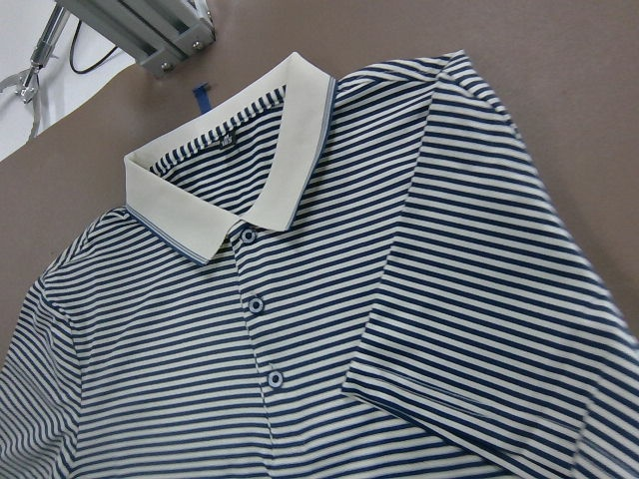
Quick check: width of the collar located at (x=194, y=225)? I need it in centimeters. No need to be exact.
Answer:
16 cm
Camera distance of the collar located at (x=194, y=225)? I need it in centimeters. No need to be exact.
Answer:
34 cm
